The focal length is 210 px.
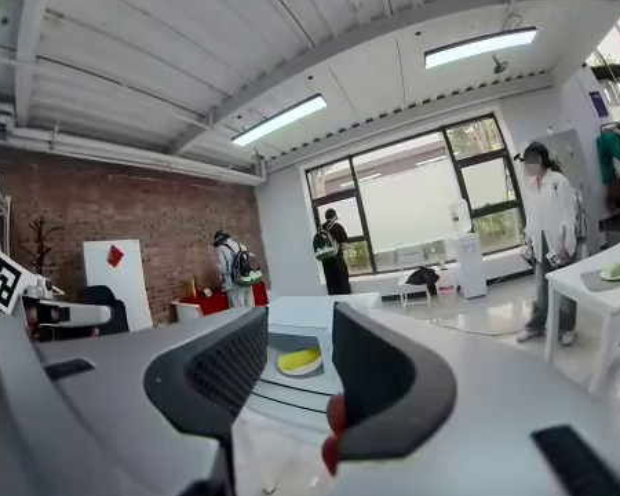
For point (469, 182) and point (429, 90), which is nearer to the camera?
point (429, 90)

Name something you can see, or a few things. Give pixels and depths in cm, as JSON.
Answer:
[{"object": "corn", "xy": [301, 363], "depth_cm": 74.5}]

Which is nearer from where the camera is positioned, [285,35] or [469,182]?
[285,35]

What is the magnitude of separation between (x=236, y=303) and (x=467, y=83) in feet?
14.344

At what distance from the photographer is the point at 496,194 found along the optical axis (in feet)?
8.610

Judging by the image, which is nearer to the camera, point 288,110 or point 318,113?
point 288,110

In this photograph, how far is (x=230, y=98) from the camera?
1.799m

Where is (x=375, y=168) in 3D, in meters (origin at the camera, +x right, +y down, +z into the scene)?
(1.183, -1.380, 3.423)

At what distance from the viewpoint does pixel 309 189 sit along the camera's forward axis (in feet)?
12.893

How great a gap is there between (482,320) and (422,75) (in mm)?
2930

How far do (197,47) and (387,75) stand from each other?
2030 mm

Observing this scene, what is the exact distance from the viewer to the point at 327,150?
344.9 cm

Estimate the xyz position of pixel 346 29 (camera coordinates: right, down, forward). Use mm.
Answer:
(329, -1786, 1134)

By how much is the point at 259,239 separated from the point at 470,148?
420.5 centimetres

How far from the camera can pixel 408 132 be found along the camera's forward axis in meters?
2.904

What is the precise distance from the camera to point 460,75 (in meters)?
1.784

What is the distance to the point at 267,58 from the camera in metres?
1.364

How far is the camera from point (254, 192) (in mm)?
4246
